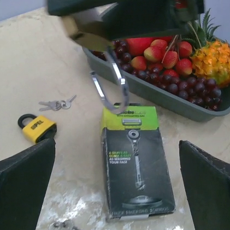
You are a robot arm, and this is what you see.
Of the razor box at (135, 165) and the fruit tray at (168, 103), the one the claw is nearest to is the razor box.
Measured left/right from the fingertips, the yellow padlock at (37, 127) sits 14.2 cm to the left.
To be level with the yellow padlock at (37, 127), the gripper must still advance 13.8 cm.
